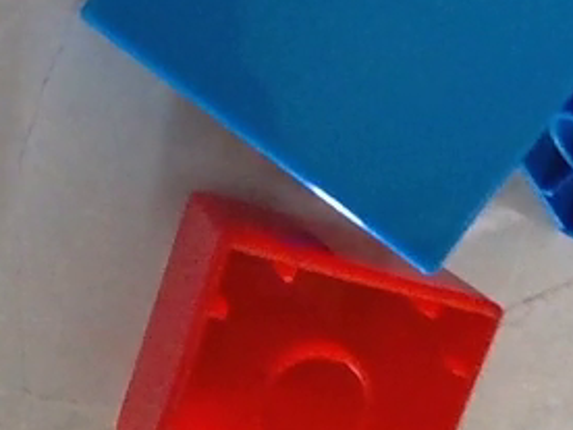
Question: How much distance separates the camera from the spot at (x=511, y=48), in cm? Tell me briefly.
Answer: In this image, the depth of the spot at (x=511, y=48) is roughly 7.0 cm.

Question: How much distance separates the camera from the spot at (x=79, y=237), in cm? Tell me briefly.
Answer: The depth of the spot at (x=79, y=237) is 9.6 cm.

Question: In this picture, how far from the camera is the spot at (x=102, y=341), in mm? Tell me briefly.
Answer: The camera sees the spot at (x=102, y=341) at a depth of 100 mm.

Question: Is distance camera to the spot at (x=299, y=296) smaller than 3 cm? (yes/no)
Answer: No

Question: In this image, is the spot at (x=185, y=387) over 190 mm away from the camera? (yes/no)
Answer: No

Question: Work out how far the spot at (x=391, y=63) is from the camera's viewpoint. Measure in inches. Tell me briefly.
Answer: Measured from the camera, the spot at (x=391, y=63) is 2.7 in away.

